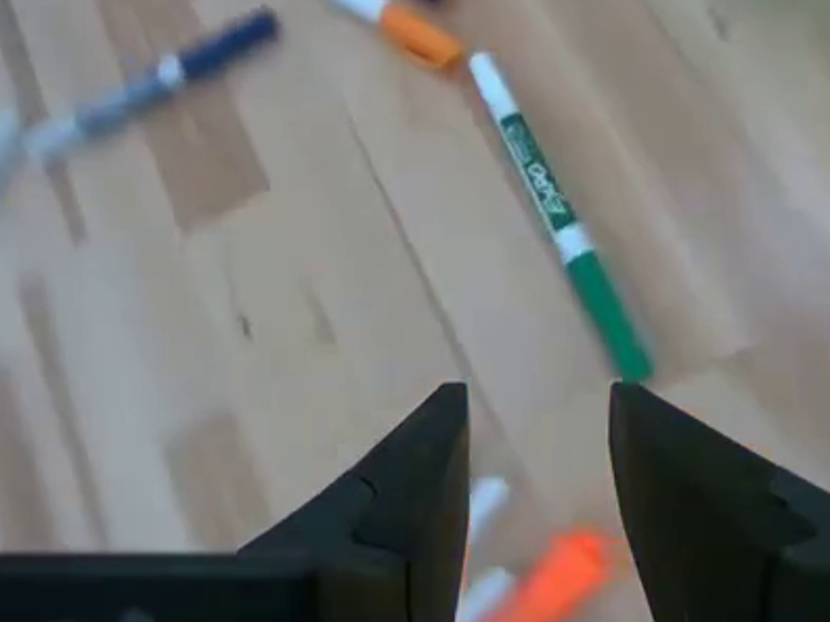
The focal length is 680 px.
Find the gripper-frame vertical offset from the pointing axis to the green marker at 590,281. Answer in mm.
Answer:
down 24 mm
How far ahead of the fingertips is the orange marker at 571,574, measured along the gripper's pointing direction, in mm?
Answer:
77 mm
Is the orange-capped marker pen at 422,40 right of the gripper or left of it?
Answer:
left
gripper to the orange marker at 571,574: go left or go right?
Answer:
right
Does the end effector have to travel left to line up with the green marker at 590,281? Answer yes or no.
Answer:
no
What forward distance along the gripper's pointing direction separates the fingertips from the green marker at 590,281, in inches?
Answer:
5 in
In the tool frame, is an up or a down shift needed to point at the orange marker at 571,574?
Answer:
down
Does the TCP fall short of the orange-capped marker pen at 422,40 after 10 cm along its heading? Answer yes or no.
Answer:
yes
